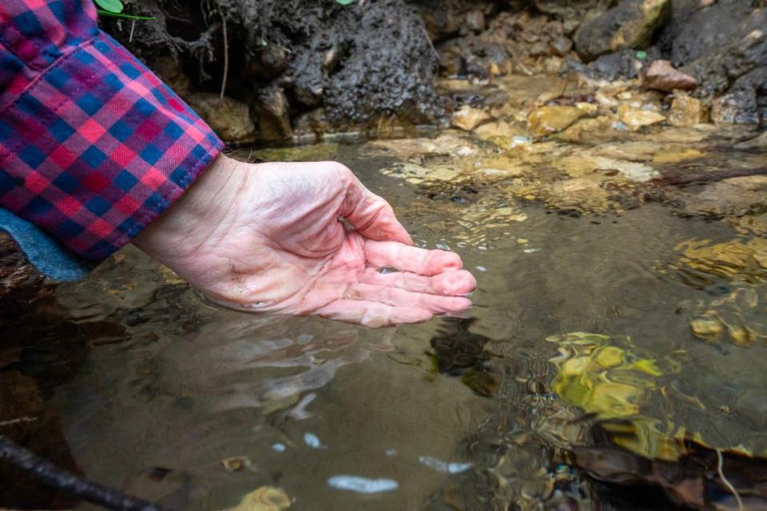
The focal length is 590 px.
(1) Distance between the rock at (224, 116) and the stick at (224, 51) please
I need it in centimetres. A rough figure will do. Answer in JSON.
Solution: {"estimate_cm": 7}
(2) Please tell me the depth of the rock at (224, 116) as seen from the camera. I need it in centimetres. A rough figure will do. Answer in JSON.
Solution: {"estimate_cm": 60}
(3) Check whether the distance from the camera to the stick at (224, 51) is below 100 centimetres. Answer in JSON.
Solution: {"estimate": true}
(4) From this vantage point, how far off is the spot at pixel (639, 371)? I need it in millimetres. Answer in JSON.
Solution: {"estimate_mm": 247}
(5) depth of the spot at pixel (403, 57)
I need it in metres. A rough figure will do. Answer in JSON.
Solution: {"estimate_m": 0.68}
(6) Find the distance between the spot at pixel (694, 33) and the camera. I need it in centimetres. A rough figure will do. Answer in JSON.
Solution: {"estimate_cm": 69}
